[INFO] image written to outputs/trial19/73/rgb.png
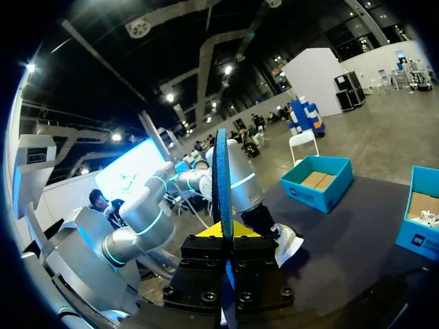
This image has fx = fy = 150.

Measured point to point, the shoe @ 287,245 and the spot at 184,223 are 345 centimeters apart.
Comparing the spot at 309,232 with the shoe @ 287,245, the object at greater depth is the spot at 309,232.
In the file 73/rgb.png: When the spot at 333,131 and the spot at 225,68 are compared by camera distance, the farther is the spot at 225,68.
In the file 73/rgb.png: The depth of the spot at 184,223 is 338 centimeters.
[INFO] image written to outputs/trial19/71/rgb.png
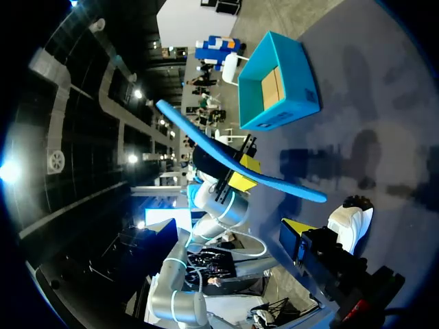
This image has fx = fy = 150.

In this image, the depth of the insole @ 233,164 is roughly 14 centimeters.
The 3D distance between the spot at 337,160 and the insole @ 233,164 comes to 34 centimeters.
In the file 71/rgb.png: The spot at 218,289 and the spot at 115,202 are 500 centimeters apart.
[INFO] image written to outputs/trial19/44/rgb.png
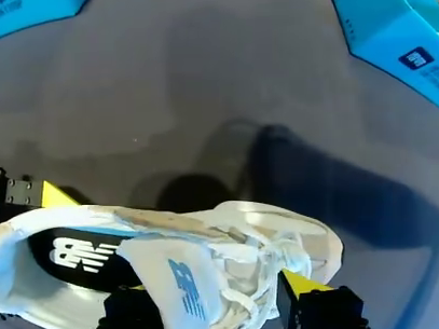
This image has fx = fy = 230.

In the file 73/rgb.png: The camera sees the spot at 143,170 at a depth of 169 centimeters.
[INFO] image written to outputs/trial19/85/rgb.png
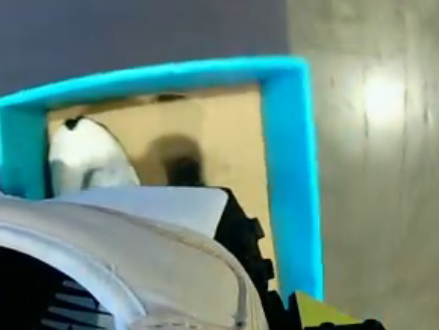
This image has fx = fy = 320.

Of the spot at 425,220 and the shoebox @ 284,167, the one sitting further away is the spot at 425,220.
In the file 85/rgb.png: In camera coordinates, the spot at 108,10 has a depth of 37 centimeters.
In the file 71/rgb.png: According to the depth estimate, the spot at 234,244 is 348 centimeters from the camera.
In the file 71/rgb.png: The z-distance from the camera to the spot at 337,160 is 31 centimeters.
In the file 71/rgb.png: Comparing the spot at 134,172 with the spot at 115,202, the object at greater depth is the spot at 134,172.
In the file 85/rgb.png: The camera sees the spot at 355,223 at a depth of 139 centimeters.
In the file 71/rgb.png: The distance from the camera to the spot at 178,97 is 686 centimeters.
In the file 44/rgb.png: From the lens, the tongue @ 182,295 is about 8 centimeters away.
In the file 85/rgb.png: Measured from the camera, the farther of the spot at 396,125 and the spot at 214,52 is the spot at 396,125.
